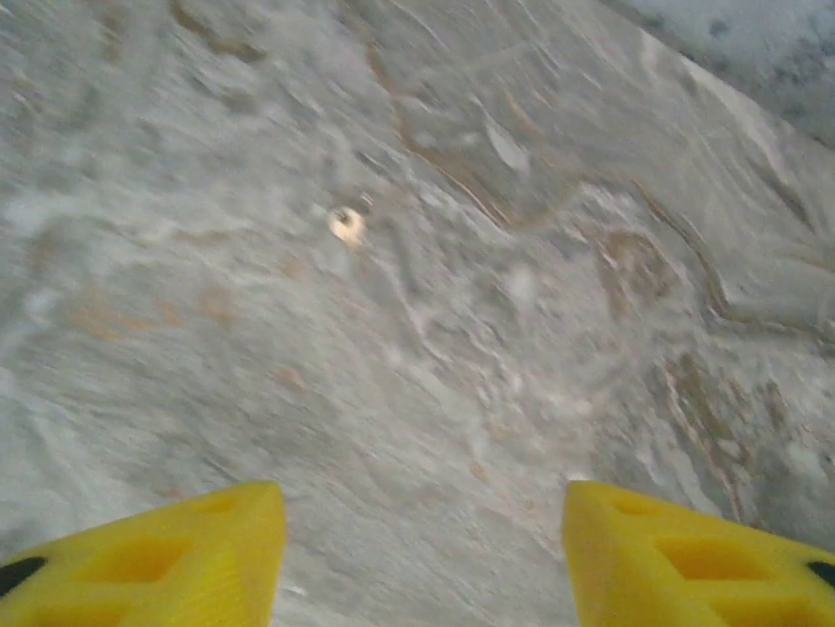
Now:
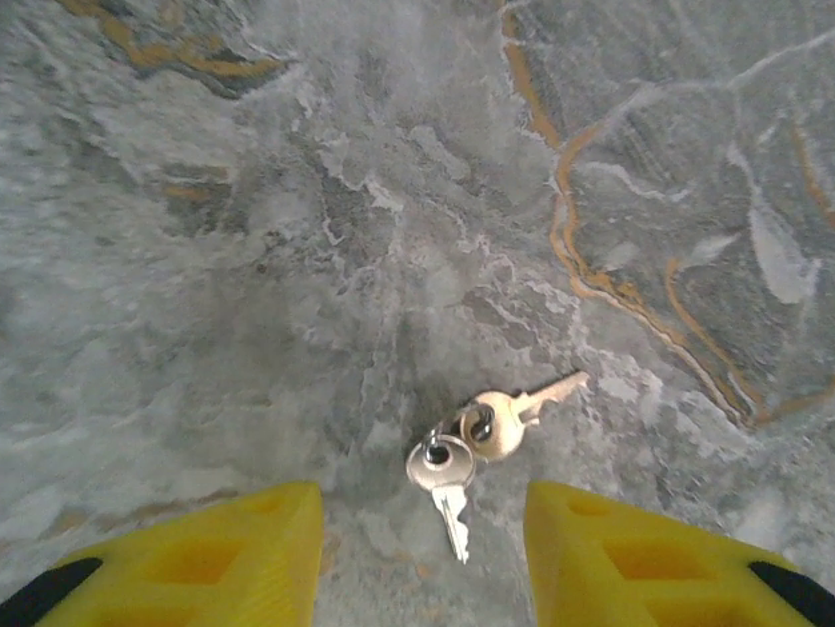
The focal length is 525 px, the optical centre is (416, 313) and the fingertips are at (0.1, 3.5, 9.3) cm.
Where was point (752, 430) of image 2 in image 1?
[506, 229]
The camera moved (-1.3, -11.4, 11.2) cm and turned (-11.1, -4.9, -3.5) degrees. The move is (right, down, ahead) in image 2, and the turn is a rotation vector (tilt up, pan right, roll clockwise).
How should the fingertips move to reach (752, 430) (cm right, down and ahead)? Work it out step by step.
Match in image 1: (506, 229)
Lens distortion: small
With the camera's turn undone = (506, 229) rotated by (11.1, 4.9, 3.5) degrees = (568, 125)
Shift in y = 125 - 430 = -305 px
Pixels from centre = 125 - 313 = -188 px
Depth = (focal length * move down - pixels from centre * move ahead) / shift = (525 * (-11.4) - (-188) * 11.2) / (-305) = (-5985 - (-2105.6)) / (-305) = -3879.4 / (-305) = 12.7 cm
Right of the camera: about 8.3 cm
Down from the camera: about 2.9 cm
From the fingertips = (right, down, depth) - fingertips = (8.3, 2.9, 12.7) - (0.1, 3.5, 9.3) = (8.2, -0.6, 3.4) cm
Between the fingers? no
